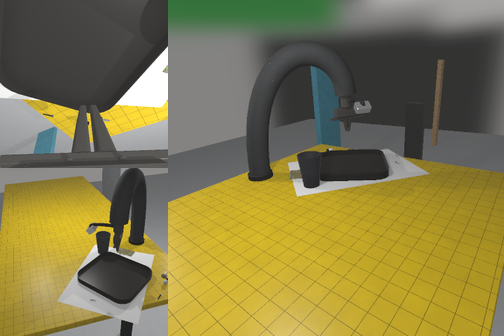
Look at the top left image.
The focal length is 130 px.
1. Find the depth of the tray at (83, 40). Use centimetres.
around 22.7 centimetres
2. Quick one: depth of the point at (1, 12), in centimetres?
around 18.7 centimetres
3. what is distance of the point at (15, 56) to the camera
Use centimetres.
around 23.8 centimetres
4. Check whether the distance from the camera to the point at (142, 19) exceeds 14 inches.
no
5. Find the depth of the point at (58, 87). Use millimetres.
around 293 millimetres
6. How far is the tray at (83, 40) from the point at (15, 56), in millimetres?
around 132 millimetres
